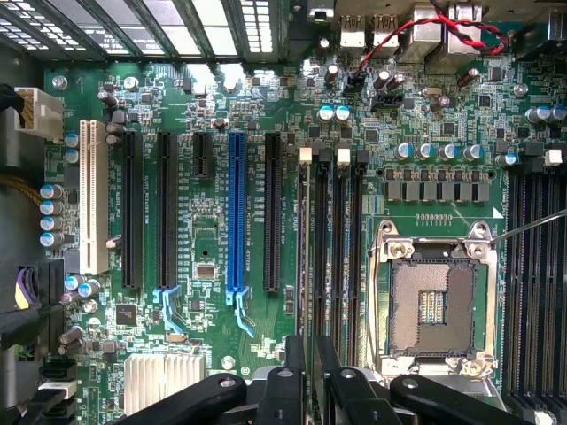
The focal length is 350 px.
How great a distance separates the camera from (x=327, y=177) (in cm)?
20.2

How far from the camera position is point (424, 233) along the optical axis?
206 mm

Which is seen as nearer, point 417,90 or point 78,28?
point 78,28

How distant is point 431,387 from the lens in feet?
0.312

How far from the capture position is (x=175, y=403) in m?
0.087

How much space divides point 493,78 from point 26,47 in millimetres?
265

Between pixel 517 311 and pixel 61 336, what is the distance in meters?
0.267

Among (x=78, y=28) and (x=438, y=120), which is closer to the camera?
(x=78, y=28)

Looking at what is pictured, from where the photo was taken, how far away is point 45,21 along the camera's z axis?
6.35 inches

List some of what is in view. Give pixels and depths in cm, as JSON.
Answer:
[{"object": "motherboard", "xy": [204, 107], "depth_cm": 20.5}, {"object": "CPU socket", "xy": [433, 306], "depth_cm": 20.6}]

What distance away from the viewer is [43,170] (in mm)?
205

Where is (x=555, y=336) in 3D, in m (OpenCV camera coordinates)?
(0.163, 0.072, 0.206)

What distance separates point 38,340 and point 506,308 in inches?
10.51

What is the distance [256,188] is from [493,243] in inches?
5.62

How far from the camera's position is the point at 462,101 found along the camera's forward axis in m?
0.204

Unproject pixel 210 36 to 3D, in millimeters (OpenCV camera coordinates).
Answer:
(-37, -92, 178)

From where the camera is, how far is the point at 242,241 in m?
0.201
